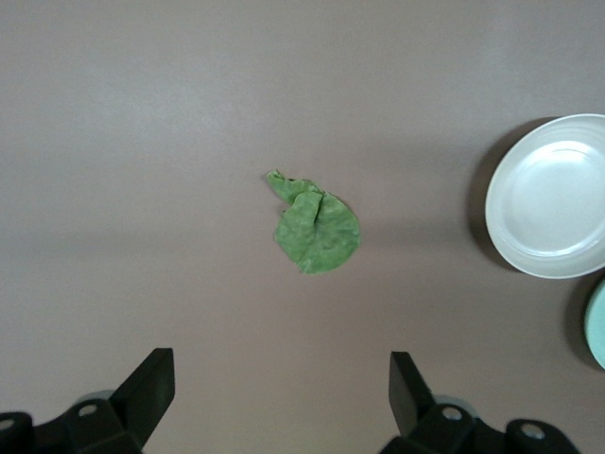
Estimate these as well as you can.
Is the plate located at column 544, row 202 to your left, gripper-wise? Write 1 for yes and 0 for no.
0
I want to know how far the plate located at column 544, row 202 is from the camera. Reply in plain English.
Maybe 448 millimetres.
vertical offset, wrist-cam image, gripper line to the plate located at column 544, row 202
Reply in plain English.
72 millimetres up in the wrist view.
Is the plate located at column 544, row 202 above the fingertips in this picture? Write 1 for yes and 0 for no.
1.
